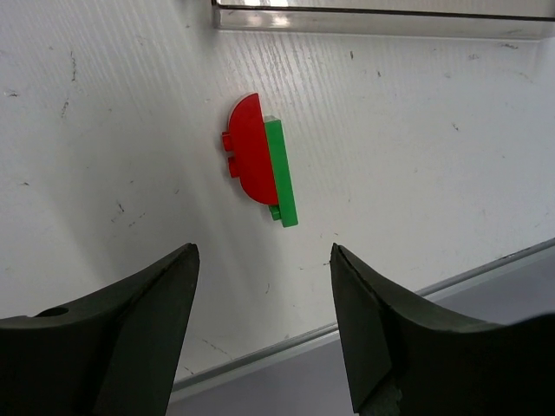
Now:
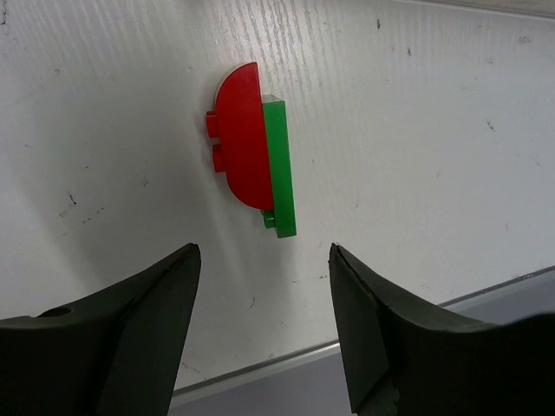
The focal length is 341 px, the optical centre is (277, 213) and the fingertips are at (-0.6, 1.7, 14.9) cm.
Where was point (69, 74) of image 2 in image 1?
[119, 112]
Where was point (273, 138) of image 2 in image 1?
[274, 149]
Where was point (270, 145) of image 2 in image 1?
[271, 154]
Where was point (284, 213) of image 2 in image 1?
[287, 207]
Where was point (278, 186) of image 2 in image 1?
[280, 186]
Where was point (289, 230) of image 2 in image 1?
[292, 220]
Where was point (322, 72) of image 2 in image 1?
[310, 95]
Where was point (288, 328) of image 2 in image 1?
[299, 310]
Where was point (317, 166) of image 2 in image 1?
[313, 169]
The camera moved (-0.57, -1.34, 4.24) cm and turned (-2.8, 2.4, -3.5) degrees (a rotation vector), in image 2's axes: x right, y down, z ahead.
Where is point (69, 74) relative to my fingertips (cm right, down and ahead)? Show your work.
In image 1: (119, 112)
Lens distortion: small
Without the rotation = (119, 112) rotated by (2.8, -2.4, 3.5) degrees = (106, 81)
Shift in x = 106 - 69 = 37 px
Pixels from centre = 106 - 277 = -171 px
Depth = (focal length * move right - pixels from centre * move ahead) / shift = (341 * (-0.57) - (-171) * 4.24) / 37 = (-194.37 - (-725.04)) / 37 = 530.67 / 37 = 14.3 cm
Right of the camera ~ -8.8 cm
Down from the camera ~ -6.0 cm
From the fingertips = (right, down, depth) - fingertips = (-8.8, -6.0, 14.3) - (-0.6, 1.7, 14.9) = (-8.2, -7.7, -0.6) cm
Between the fingers? no
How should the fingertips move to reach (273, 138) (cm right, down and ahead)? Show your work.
In image 1: (274, 149)
Lens distortion: small
Without the rotation = (274, 149) rotated by (2.8, -2.4, 3.5) degrees = (264, 131)
Shift in x = 264 - 273 = -9 px, too small to triangulate
Depth ~ 14.3 cm
Right of the camera = (x - centre x) * depth / focal length = (273 - 277) * 14.3 / 341 = -0.2 cm
Down from the camera = (y - centre y) * depth / focal length = (138 - 213) * 14.3 / 341 = -3.1 cm
From the fingertips = (right, down, depth) - fingertips = (-0.2, -3.1, 14.3) - (-0.6, 1.7, 14.9) = (0.4, -4.8, -0.6) cm
Between the fingers? no
